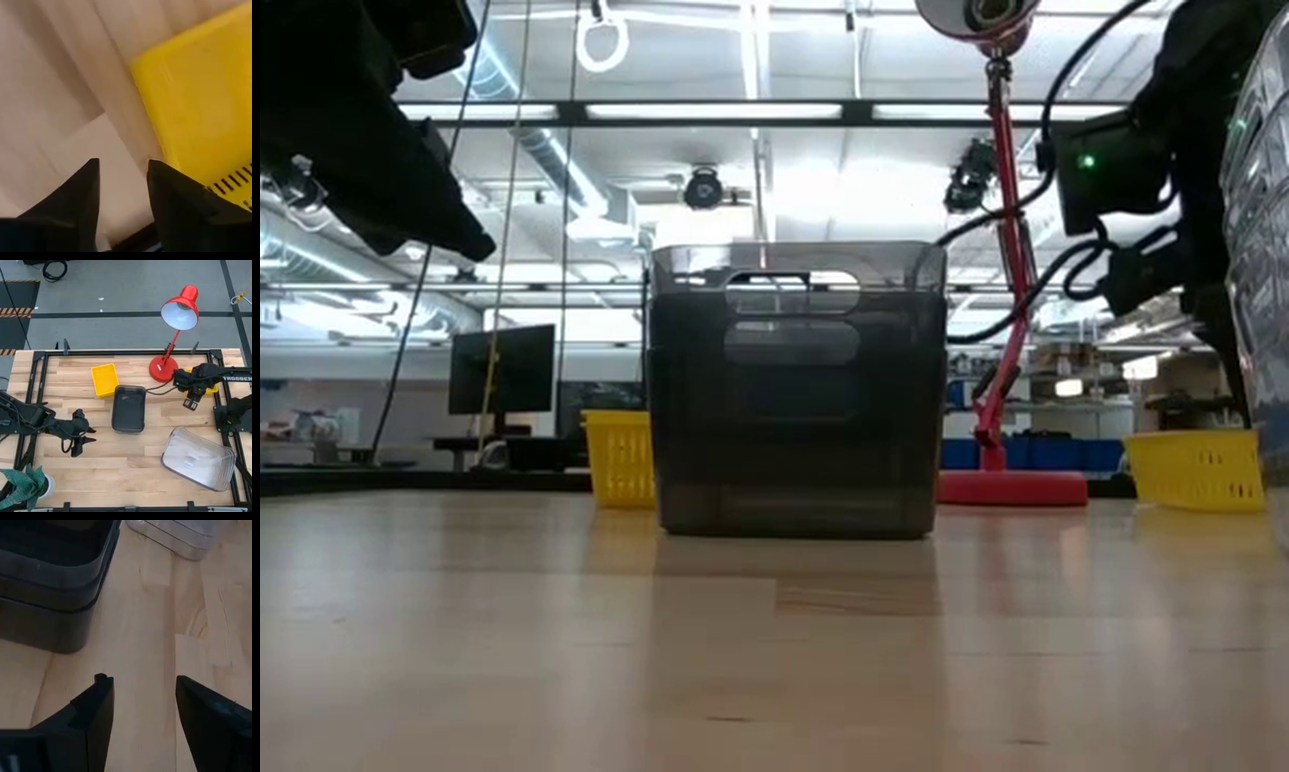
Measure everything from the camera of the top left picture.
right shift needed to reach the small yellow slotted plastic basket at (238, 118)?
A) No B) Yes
B)
